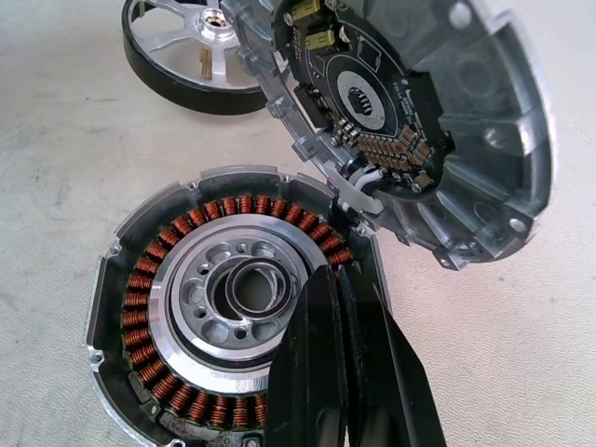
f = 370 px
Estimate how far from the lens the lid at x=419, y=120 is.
about 6.8 cm
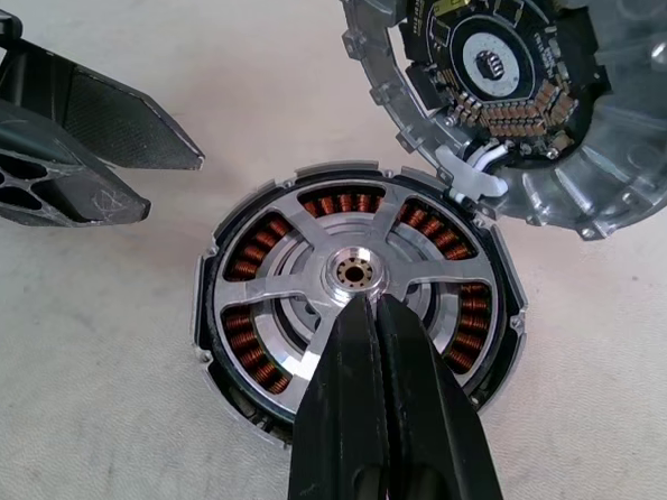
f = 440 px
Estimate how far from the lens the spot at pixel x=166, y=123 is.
about 15.2 cm
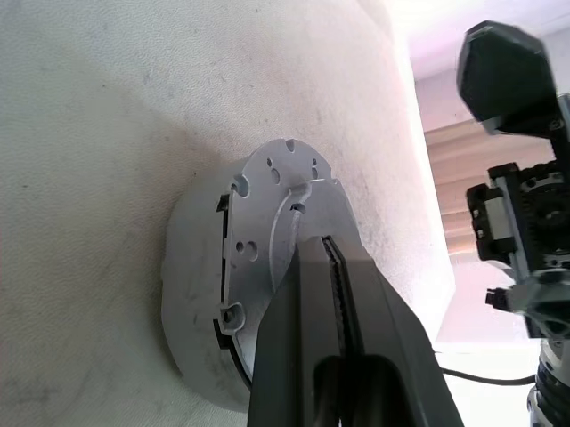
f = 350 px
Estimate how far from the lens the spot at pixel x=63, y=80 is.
about 9.4 cm
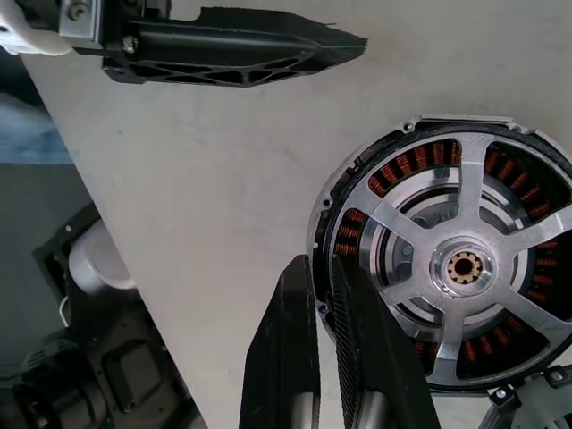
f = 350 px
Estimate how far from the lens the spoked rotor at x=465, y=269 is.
about 9.3 cm
